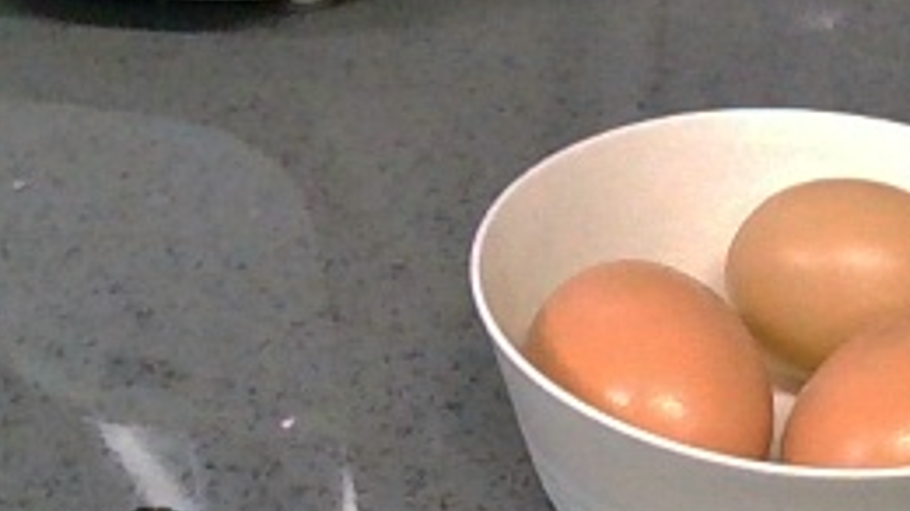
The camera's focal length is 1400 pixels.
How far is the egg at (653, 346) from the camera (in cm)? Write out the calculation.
True span ~ 4.5 cm
Edges: (550, 295), (772, 406)
Span in pixels = sqrt((772 - 550)**2 + (406 - 295)**2) = 248 px
Distance from the camera = focal length * true span / span in pixels = 1400 * 4.5 / 248 = 25.4 cm
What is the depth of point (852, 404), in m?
0.23
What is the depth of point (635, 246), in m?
0.29
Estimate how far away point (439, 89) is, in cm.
42.1
